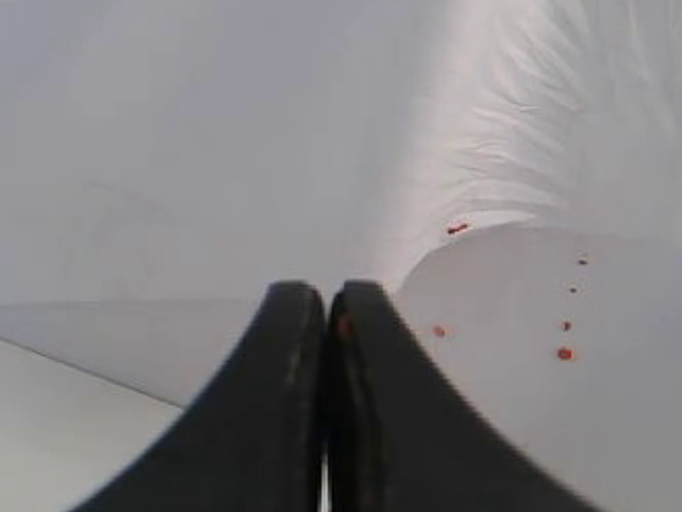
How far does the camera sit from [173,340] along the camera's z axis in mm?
765

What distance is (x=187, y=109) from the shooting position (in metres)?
0.677

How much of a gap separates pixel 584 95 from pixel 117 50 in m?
0.312

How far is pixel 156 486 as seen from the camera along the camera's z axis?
0.248ft

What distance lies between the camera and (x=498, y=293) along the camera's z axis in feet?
2.224

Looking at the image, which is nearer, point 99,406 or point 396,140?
point 396,140

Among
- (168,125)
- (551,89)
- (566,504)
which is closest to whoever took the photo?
(566,504)

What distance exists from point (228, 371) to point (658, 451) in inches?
25.22

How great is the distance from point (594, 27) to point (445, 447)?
0.529m

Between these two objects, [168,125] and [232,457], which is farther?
[168,125]

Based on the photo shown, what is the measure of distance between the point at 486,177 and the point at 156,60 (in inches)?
9.28

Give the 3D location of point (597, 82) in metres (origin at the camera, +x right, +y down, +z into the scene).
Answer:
(0.149, -0.101, 0.584)

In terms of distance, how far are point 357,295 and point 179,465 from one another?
0.126 feet

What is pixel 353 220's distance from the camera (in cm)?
64.5

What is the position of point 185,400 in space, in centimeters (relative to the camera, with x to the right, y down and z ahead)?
(-11.8, 10.8, 78.3)

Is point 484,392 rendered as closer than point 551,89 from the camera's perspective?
No

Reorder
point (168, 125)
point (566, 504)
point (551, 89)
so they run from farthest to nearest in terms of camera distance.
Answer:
1. point (168, 125)
2. point (551, 89)
3. point (566, 504)

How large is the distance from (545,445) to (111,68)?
0.392m

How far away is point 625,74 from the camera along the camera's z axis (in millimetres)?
577

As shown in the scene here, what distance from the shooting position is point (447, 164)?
23.13 inches

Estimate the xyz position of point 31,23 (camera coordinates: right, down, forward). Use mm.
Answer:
(-217, -162, 690)

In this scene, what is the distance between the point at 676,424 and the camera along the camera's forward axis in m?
0.676

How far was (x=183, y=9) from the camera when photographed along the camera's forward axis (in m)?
0.646
